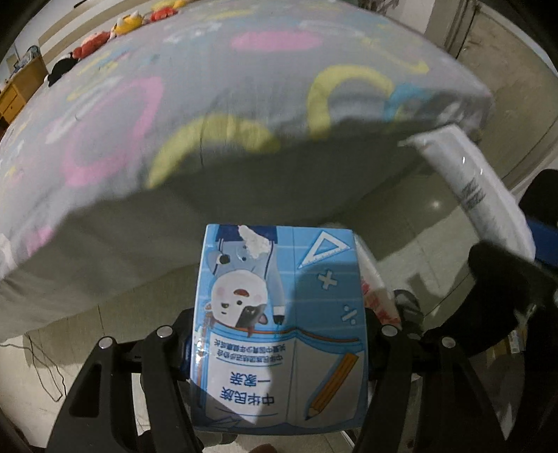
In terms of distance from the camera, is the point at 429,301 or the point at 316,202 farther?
the point at 429,301

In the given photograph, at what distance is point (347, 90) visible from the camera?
0.143 meters

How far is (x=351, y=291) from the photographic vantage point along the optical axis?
0.074m

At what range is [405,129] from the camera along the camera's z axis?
17.9 centimetres

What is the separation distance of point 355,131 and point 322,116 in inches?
1.38

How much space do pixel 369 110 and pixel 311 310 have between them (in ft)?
0.543

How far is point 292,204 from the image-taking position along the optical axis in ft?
0.927

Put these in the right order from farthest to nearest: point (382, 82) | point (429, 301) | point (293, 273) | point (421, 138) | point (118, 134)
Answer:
point (429, 301), point (421, 138), point (382, 82), point (118, 134), point (293, 273)

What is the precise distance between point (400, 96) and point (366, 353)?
0.209 m

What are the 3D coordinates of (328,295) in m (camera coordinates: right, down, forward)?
(0.017, 0.024, 0.072)

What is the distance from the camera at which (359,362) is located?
2.34 inches

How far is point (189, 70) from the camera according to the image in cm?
13.7

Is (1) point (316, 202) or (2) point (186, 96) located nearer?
(2) point (186, 96)

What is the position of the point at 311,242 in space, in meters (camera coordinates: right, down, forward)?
(0.013, 0.006, 0.083)

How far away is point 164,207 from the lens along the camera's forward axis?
0.551 ft

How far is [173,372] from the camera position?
54mm

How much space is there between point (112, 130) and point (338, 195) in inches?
11.63

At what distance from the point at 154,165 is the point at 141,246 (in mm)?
120

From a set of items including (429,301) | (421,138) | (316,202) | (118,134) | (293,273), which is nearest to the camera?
(293,273)

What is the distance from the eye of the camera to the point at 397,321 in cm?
27.4

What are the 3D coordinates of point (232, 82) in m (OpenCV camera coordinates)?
(-0.034, -0.105, 0.130)

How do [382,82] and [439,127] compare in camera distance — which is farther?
[439,127]

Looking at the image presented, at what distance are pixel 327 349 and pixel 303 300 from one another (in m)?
0.019
